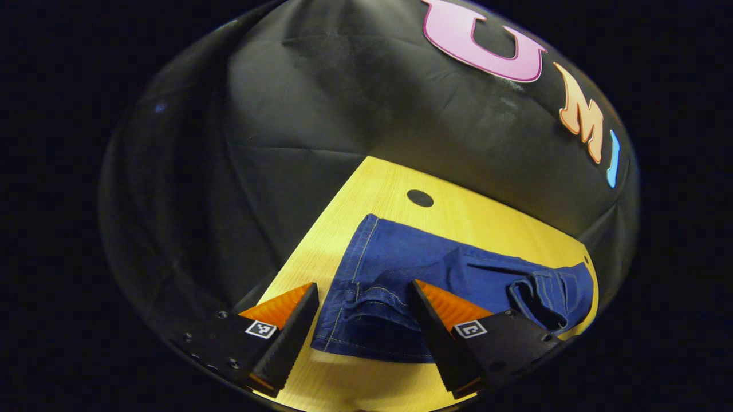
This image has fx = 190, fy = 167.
Q1. how far away is the jeans at (x=395, y=274) from the camera in this shot
A1. The jeans at (x=395, y=274) appear at a camera distance of 6.8 inches.

Q2. Based on this photo, what's the distance between the jeans at (x=395, y=274) and the spot at pixel (x=371, y=180)?
A2. Between the jeans at (x=395, y=274) and the spot at pixel (x=371, y=180), the distance is 9.3 inches.

Q3. Can you tell how far the spot at pixel (x=371, y=180) is from the camera?
A3. Along the camera's viewing axis, the spot at pixel (x=371, y=180) is 14.2 inches out.

